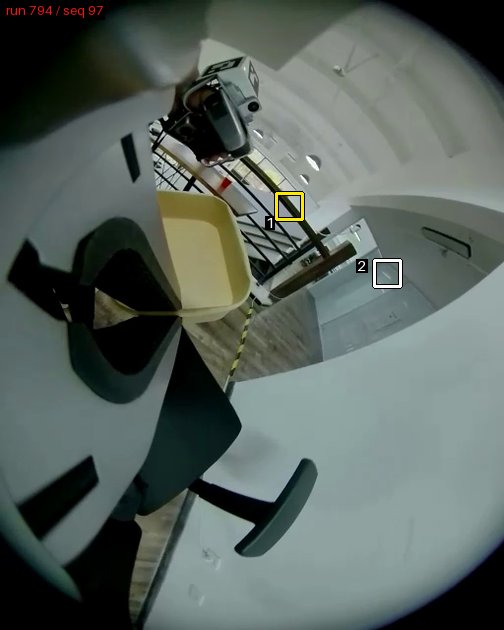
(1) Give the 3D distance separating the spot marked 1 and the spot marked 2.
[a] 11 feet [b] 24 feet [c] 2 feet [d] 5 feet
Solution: a
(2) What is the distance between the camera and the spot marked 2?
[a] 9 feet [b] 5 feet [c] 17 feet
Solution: a
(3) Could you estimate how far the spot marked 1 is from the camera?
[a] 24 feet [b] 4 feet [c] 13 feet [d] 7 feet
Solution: b
